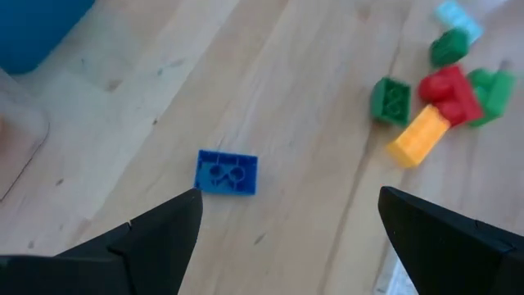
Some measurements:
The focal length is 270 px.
Question: If the wrist rolled 180 degrees so the camera is upside down, would the green brick located at (391,91) show up to the right or left of the small blue brick located at (226,170)?
Answer: left

Question: To retreat from the green brick located at (391,91), should a gripper at the image's centre head right or left in the picture?
Answer: left

Question: If the picture were reflected across its vertical centre line, is the small yellow plastic brick located at (410,147) then to the left or right of the small blue brick located at (226,170)?
Answer: left

